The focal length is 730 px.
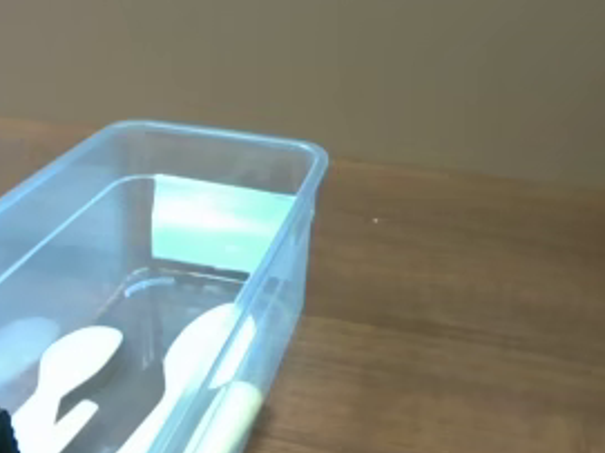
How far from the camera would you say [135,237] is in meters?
0.46

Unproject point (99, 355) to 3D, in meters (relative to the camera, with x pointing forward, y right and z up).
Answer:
(0.388, -0.103, -0.066)

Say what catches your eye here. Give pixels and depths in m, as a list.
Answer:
- spoon container [168, 373]: 0.378 m

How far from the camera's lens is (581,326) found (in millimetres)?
433

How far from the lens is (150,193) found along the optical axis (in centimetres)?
44.6

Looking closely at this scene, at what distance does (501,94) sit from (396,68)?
0.293ft

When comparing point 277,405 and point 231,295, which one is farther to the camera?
point 231,295

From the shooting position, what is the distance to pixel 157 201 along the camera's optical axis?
1.466ft

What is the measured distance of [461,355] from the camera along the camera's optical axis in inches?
16.03

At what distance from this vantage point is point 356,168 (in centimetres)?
62.0

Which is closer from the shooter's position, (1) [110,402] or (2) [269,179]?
(1) [110,402]

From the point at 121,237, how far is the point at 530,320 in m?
0.25

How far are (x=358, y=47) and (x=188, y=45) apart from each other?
14.7 centimetres

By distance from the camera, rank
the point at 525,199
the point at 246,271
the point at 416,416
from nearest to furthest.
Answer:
the point at 416,416
the point at 246,271
the point at 525,199

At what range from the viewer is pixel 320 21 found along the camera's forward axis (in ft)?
1.92

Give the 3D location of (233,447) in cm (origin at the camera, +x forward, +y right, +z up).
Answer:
(33.5, -3.0, -9.8)

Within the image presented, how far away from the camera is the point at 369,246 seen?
0.51 meters

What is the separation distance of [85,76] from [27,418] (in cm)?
38.6
